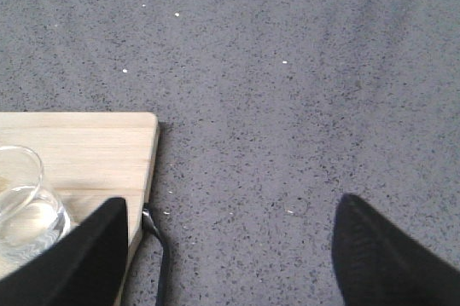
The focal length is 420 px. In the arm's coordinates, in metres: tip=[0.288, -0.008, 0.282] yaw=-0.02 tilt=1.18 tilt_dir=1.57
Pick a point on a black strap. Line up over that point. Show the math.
Black strap: at (164, 260)
Going straight down, the gripper lands: below the picture
Gap right in the picture ≈ -0.054 m
Gap up in the picture ≈ 0.064 m
Picture right, in the arm's axes = (cos(yaw), sin(yaw)) = (cos(-0.02), sin(-0.02)) = (1.000, -0.020)
Picture up, in the arm's axes = (-sin(yaw), cos(yaw)) = (0.020, 1.000)
Move = gap right × picture right + gap up × picture up = -0.054 × (1.000, -0.020) + 0.064 × (0.020, 1.000) = (-0.053, 0.065) m
Target = tip + move = (0.288, -0.008) + (-0.053, 0.065) = (0.235, 0.057) m
Length of the move = √((-0.053)² + 0.065²) = 0.084 m
Lined up before the move (within 0.02 m)? 0.084 ≥ 0.02, so no
